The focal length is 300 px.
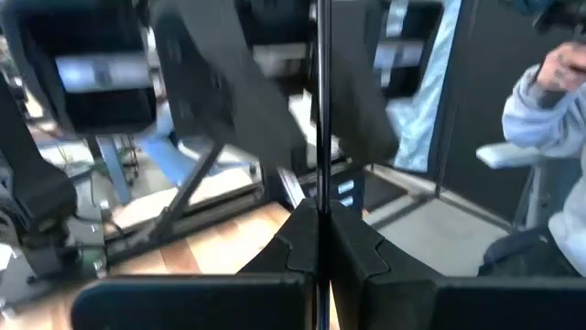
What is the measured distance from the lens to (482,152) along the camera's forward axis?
878mm

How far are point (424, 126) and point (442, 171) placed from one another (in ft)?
1.107

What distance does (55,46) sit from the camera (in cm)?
11.4

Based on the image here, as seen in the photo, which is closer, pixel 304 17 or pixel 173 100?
pixel 173 100

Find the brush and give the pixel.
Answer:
(320,109)

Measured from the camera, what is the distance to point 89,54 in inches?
4.69

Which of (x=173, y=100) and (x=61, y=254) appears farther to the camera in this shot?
(x=61, y=254)

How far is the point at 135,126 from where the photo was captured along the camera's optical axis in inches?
5.37

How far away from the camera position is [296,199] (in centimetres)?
52.8

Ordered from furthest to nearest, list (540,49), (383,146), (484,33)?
(484,33), (540,49), (383,146)

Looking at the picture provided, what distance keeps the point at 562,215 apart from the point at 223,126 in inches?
32.69

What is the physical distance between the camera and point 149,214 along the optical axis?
54.0cm

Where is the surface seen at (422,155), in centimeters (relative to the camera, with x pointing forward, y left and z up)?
(208.9, -90.3, 8.7)

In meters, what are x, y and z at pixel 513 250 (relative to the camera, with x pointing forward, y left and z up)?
(0.754, -0.562, -0.213)

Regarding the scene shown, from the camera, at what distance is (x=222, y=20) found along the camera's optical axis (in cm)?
10.4

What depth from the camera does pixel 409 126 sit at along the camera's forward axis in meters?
2.089

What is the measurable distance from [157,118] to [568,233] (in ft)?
2.655

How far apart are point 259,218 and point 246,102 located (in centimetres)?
47.5
